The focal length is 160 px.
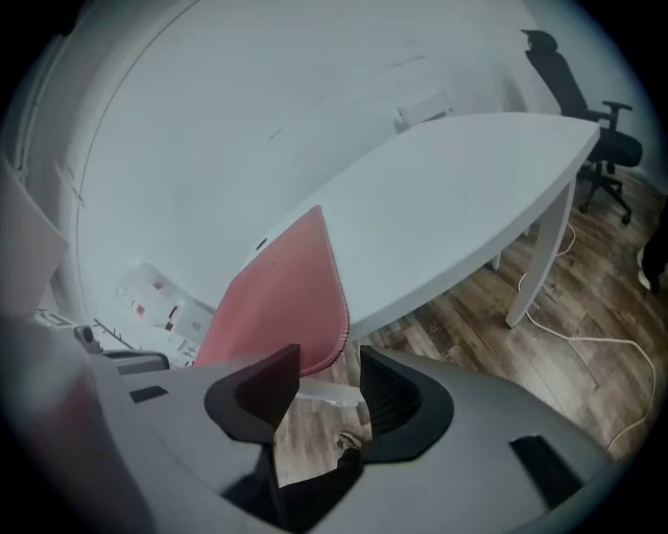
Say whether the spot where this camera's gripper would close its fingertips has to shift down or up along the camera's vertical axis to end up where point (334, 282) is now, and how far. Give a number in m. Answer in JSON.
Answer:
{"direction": "up", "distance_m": 0.039}

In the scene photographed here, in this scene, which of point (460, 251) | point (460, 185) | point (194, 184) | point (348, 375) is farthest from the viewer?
point (348, 375)

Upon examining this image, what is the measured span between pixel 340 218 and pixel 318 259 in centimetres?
9.5

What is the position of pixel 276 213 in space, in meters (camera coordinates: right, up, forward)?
(-0.284, 0.273, 0.749)

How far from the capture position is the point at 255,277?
1.083ft

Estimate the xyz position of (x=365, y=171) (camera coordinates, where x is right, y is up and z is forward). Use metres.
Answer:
(0.086, 0.246, 0.363)

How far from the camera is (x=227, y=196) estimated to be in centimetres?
65.6

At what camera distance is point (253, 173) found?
0.631m

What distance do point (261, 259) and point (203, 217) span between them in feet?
2.003

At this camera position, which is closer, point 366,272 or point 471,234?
point 471,234

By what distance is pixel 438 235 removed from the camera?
11.1 cm

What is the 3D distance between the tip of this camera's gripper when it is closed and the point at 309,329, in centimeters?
3.0

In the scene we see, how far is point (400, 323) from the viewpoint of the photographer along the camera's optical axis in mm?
804

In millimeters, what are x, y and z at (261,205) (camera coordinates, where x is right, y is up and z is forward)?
(-351, 305, 717)

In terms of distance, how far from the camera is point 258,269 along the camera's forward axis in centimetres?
36.0

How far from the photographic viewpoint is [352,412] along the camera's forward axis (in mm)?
616

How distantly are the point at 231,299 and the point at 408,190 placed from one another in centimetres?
42.8

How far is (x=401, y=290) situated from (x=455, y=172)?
16.9 cm

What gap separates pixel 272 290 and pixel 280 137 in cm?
73.6

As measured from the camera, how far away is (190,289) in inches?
34.13

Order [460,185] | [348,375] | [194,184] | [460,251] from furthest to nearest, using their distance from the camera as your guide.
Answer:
[348,375] > [194,184] > [460,185] > [460,251]

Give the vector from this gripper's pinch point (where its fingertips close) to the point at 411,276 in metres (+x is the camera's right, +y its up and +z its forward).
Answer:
(0.063, 0.046, -0.003)

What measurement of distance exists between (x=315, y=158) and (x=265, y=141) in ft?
0.798

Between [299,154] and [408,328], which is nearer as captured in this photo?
[299,154]

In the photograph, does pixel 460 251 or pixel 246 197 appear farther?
pixel 246 197

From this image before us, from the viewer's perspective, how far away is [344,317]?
11.3 cm

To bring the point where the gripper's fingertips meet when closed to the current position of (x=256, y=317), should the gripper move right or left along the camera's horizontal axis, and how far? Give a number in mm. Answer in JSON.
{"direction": "left", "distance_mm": 97}
